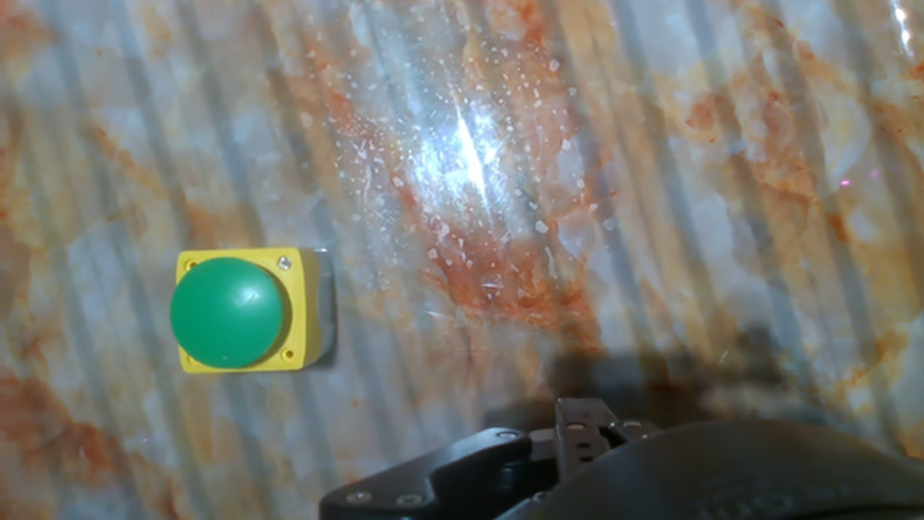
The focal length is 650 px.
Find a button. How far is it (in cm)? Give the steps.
Pixel: (225, 305)
Opposite edges: (171, 313), (282, 313)
Span in the image = 282 - 171 = 111 px
Actual span: about 5.9 cm
Distance = focal length * actual span / span in the image = 650 * 5.9 / 111 = 34.5 cm
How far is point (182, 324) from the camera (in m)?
0.351
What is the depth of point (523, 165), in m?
0.429
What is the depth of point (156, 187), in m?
0.441
